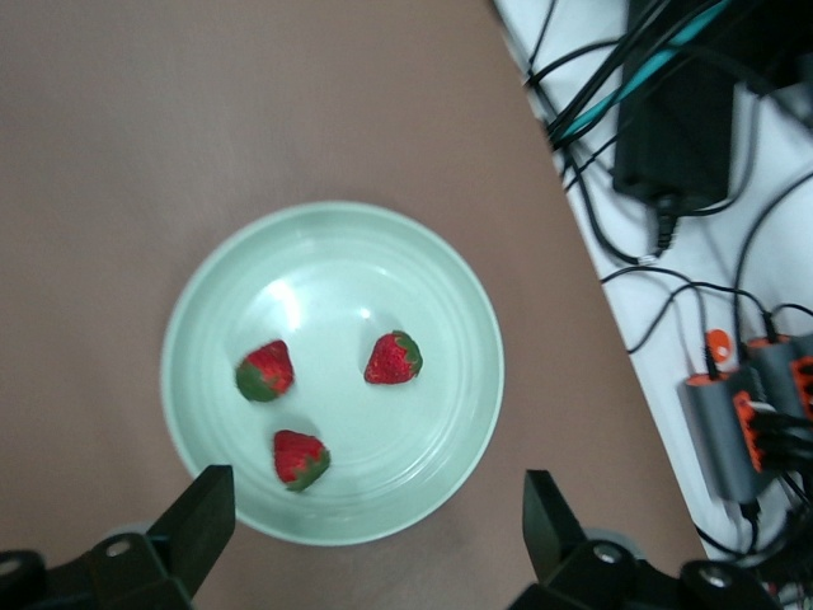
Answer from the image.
How far does the hand have to reach forward to get level with the strawberry located at (396, 361)?
A. 5.0 cm B. 12.9 cm C. 8.0 cm D. 20.9 cm
B.
How far does the hand have to reach forward to get level with the mint-green plate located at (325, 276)?
A. 15.4 cm B. 21.8 cm C. 30.9 cm
A.
To get my fingers lined up with the strawberry located at (396, 361), which way and how far do I move sideways? Give it in centimetres.
Right: 0.2 cm
to point at the mint-green plate how must the gripper move in left right and up down
A. left: 4.3 cm, up: 7.1 cm B. right: 4.3 cm, up: 7.1 cm C. left: 4.3 cm, down: 7.1 cm D. right: 4.3 cm, down: 7.1 cm
A.
